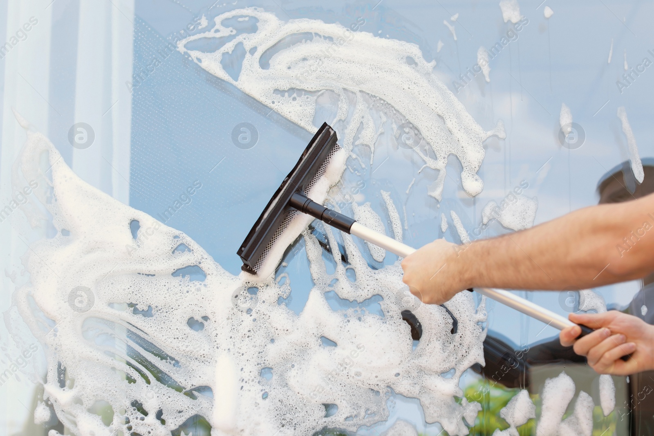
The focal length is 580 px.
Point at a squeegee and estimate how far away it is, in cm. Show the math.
Pixel: (346, 225)
Endpoints: (276, 193), (592, 329)
Size in the image = sqrt((592 - 276)^2 + (329 - 193)^2) = 344 px
Physical size ≈ 49.8 cm
Depth = focal length * physical size / size in the image = 580 * 49.8 / 344 = 84.0 cm
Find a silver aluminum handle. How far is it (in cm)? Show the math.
Pixel: (483, 291)
Endpoints: (350, 228), (574, 324)
Size in the image = sqrt((574 - 350)^2 + (324 - 228)^2) = 244 px
Physical size ≈ 31.8 cm
Depth = focal length * physical size / size in the image = 580 * 31.8 / 244 = 75.6 cm
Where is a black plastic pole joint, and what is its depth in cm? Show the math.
Pixel: (321, 212)
Endpoints: (290, 197), (351, 226)
Size in the image = sqrt((351 - 290)^2 + (226 - 197)^2) = 68 px
Physical size ≈ 9.7 cm
Depth = focal length * physical size / size in the image = 580 * 9.7 / 68 = 82.7 cm
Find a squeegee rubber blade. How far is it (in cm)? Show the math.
Pixel: (284, 197)
Endpoints: (243, 269), (331, 128)
Size in the image = sqrt((331 - 243)^2 + (269 - 128)^2) = 166 px
Physical size ≈ 24.2 cm
Depth = focal length * physical size / size in the image = 580 * 24.2 / 166 = 84.6 cm
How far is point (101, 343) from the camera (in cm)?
86.4
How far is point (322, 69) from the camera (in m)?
0.959
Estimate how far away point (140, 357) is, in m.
0.865
